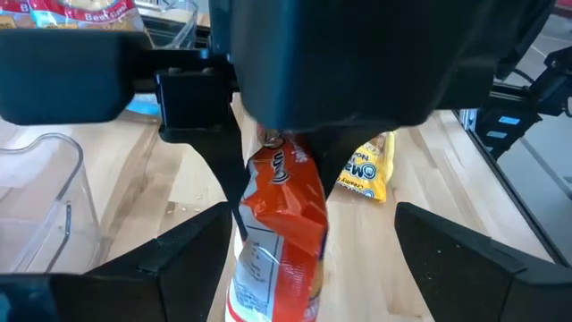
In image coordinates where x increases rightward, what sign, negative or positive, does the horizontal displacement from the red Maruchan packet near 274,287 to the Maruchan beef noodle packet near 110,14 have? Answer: Negative
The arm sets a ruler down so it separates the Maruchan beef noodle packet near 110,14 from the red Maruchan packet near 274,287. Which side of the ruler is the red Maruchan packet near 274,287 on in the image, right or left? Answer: Right
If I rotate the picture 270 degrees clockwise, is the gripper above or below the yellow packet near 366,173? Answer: Below
